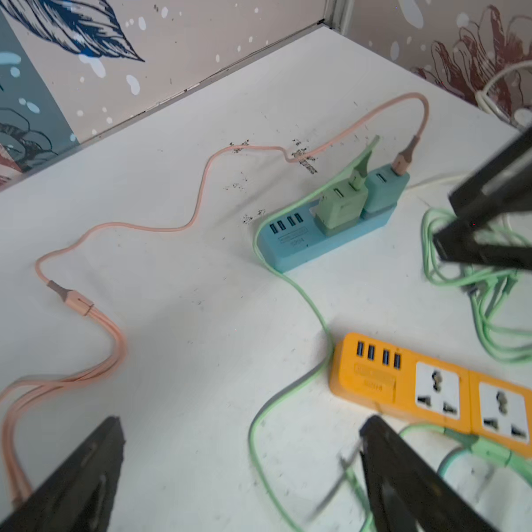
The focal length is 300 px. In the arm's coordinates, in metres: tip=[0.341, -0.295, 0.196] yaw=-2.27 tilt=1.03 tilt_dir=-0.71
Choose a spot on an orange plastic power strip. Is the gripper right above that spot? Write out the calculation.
Orange plastic power strip: at (413, 386)
Where the gripper would land: (238, 449)
Gap right in the picture ≈ 0.145 m
Gap up in the picture ≈ 0.039 m
Picture right, in the arm's axes = (cos(yaw), sin(yaw)) = (cos(-2.27), sin(-2.27)) = (-0.644, -0.765)
Picture up, in the arm's axes = (-sin(yaw), cos(yaw)) = (0.765, -0.644)
Move = gap right × picture right + gap up × picture up = 0.145 × (-0.644, -0.765) + 0.039 × (0.765, -0.644) = (-0.064, -0.136) m
New position = tip + move = (0.341, -0.295) + (-0.064, -0.136) = (0.277, -0.431) m
Length of the move = √((-0.064)² + (-0.136)²) = 0.150 m
Lined up (within 0.02 m)? 0.150 ≥ 0.02, so no
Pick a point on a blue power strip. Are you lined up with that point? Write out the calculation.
Blue power strip: at (292, 242)
Where the gripper would land: (238, 449)
Gap right in the picture ≈ 0.057 m
Gap up in the picture ≈ 0.172 m
Picture right, in the arm's axes = (cos(yaw), sin(yaw)) = (cos(-2.27), sin(-2.27)) = (-0.644, -0.765)
Picture up, in the arm's axes = (-sin(yaw), cos(yaw)) = (0.765, -0.644)
Move = gap right × picture right + gap up × picture up = 0.057 × (-0.644, -0.765) + 0.172 × (0.765, -0.644) = (0.095, -0.154) m
New position = tip + move = (0.341, -0.295) + (0.095, -0.154) = (0.436, -0.449) m
Length of the move = √(0.095² + (-0.154)²) = 0.181 m
Lined up (within 0.02 m)? 0.181 ≥ 0.02, so no
